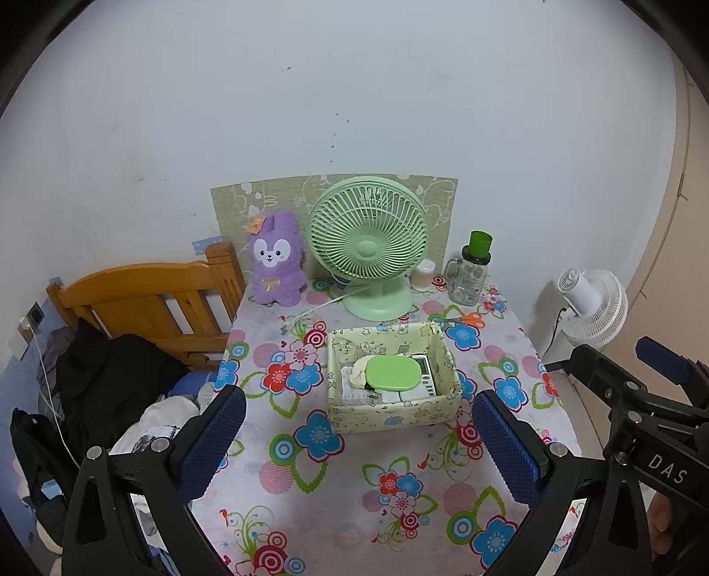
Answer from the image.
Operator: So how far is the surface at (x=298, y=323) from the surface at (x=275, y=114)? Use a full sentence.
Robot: Measured in 3D, the distance from the surface at (x=298, y=323) to the surface at (x=275, y=114) is 47.6 centimetres.
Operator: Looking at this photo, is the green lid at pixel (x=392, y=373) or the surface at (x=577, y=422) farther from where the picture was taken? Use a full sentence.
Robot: From the camera's viewpoint, the farther of the green lid at pixel (x=392, y=373) and the surface at (x=577, y=422) is the surface at (x=577, y=422).
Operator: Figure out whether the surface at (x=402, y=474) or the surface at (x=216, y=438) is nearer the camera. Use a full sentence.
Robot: From the camera's viewpoint, the closer of the surface at (x=216, y=438) and the surface at (x=402, y=474) is the surface at (x=216, y=438).
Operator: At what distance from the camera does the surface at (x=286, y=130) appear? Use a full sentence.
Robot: In camera coordinates, the surface at (x=286, y=130) has a depth of 47.6 centimetres.
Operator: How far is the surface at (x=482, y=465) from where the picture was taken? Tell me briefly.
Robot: The surface at (x=482, y=465) is at a depth of 36.5 centimetres.
